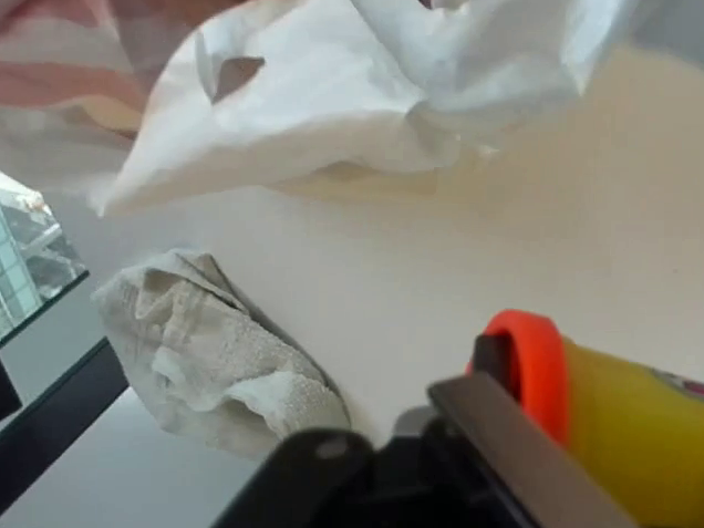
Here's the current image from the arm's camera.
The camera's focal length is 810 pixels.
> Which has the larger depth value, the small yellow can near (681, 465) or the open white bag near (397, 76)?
the open white bag
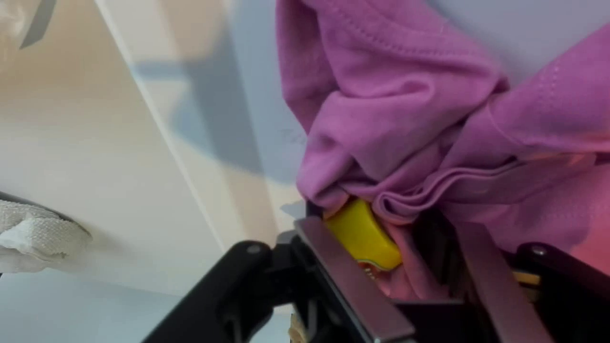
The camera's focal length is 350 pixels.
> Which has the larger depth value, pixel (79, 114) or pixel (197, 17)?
pixel (79, 114)
